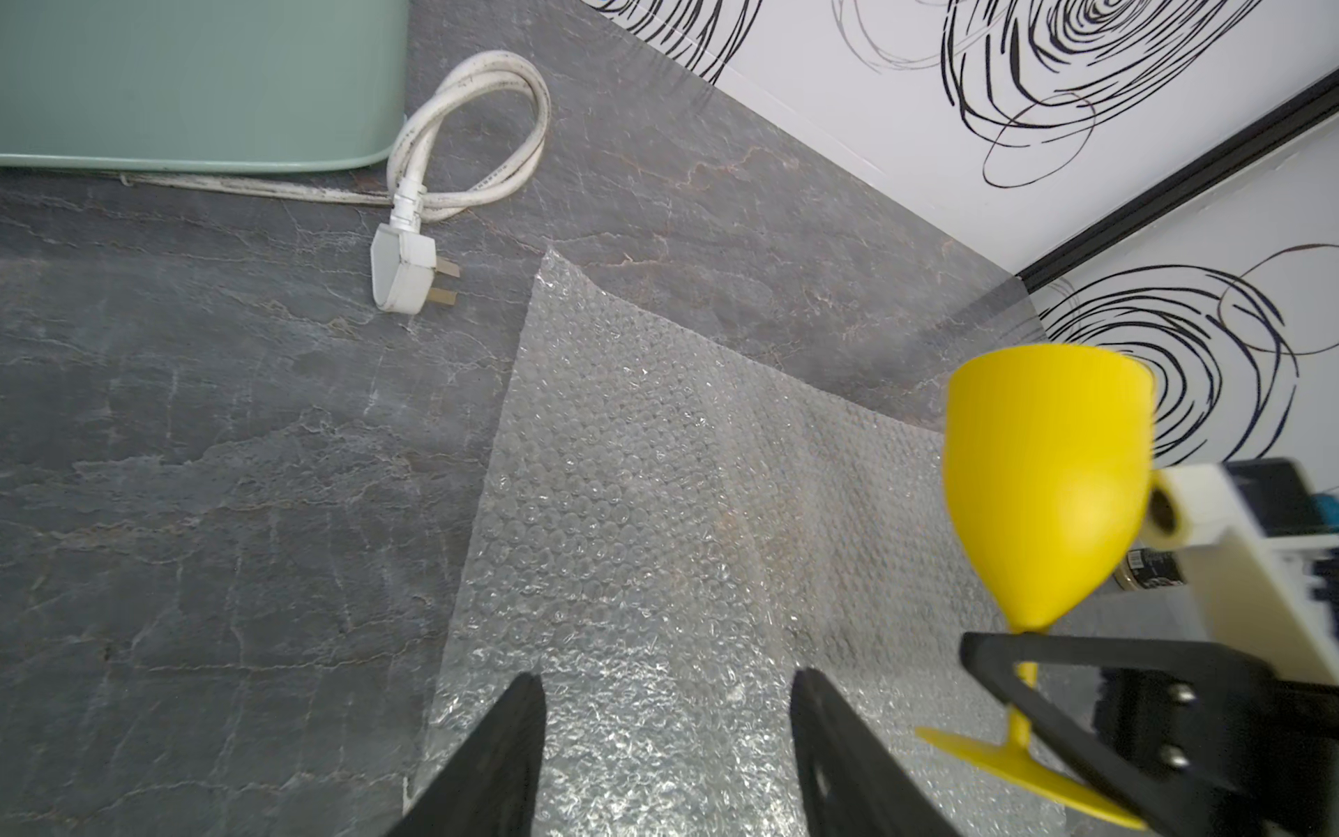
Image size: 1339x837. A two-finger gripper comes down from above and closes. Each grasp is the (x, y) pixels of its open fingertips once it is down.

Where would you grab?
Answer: [[402, 116], [476, 172]]

